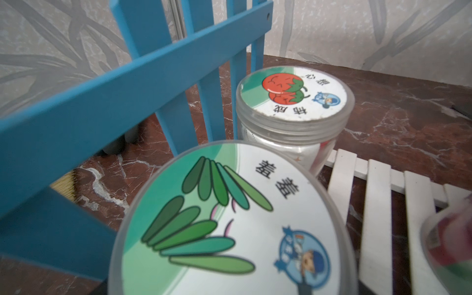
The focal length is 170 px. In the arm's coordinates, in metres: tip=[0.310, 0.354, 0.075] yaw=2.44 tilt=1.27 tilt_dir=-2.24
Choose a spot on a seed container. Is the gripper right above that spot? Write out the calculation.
Seed container: pixel (229, 229)
Going straight down, the gripper lands at: (231, 243)
Gap right in the picture ≈ 0.004 m
Gap up in the picture ≈ -0.009 m (as if seen from straight overhead; perspective puts the point's pixel above the landing spot)
Picture right, in the arm's axes = (cos(yaw), sin(yaw)) = (cos(2.44), sin(2.44)) = (-0.764, 0.645)
Picture up, in the arm's axes = (-sin(yaw), cos(yaw)) = (-0.645, -0.764)
Move = gap right × picture right + gap up × picture up = 0.004 × (-0.764, 0.645) + (-0.009) × (-0.645, -0.764) = (0.003, 0.009) m
New position = tip + move = (0.310, 0.354) + (0.003, 0.009) = (0.313, 0.363) m
Distance to move = √(0.003² + 0.009²) = 0.009 m
Lined up (within 0.02 m)? 0.009 < 0.02, so yes
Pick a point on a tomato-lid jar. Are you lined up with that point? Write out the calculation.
Tomato-lid jar: pixel (294, 94)
Going straight down, the gripper lands at: (231, 243)
Gap right in the picture ≈ 0.049 m
Gap up in the picture ≈ 0.080 m
Picture right, in the arm's axes = (cos(yaw), sin(yaw)) = (cos(2.44), sin(2.44)) = (-0.764, 0.645)
Picture up, in the arm's axes = (-sin(yaw), cos(yaw)) = (-0.645, -0.764)
Move = gap right × picture right + gap up × picture up = 0.049 × (-0.764, 0.645) + 0.080 × (-0.645, -0.764) = (-0.089, -0.030) m
New position = tip + move = (0.310, 0.354) + (-0.089, -0.030) = (0.221, 0.324) m
Distance to move = √((-0.089)² + (-0.030)²) = 0.094 m
Lined up (within 0.02 m)? 0.094 ≥ 0.02, so no
